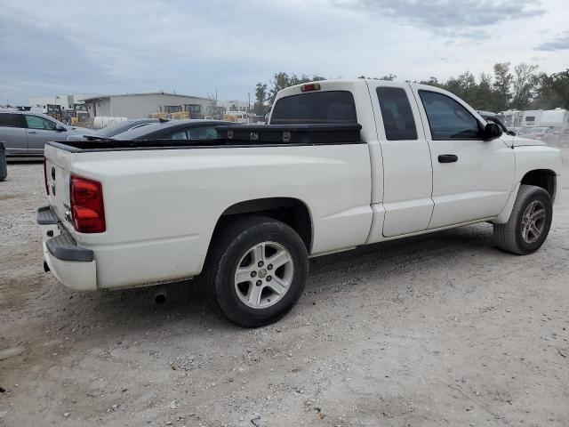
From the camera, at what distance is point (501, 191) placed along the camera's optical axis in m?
5.07

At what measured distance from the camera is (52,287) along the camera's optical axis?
4.43 metres

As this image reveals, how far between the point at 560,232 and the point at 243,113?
47741 millimetres

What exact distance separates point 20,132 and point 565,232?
569 inches

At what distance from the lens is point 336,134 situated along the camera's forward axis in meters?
3.91

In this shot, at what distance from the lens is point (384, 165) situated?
4.06 meters

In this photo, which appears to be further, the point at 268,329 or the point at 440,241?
the point at 440,241

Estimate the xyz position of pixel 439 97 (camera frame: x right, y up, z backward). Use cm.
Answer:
(157, 117, -475)

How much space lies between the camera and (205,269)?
136 inches

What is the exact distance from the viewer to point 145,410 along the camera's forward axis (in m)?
2.67

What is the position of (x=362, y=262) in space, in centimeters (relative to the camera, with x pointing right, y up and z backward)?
(85, -54, -515)

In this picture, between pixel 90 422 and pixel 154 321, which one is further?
pixel 154 321

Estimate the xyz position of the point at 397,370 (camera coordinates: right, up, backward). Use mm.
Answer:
(734, -1016, -3049)

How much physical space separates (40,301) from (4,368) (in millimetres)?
1132

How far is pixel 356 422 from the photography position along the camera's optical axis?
256 centimetres

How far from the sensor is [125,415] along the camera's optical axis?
2.62 m

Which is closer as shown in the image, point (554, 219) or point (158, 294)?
point (158, 294)

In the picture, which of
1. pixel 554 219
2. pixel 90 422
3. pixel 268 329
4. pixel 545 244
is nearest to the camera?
pixel 90 422

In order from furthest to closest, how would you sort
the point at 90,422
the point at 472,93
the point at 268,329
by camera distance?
the point at 472,93 > the point at 268,329 > the point at 90,422

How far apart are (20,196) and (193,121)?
399 cm

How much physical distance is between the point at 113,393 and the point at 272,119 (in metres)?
3.45

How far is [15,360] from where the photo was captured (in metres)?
3.19

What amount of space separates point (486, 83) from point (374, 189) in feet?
184
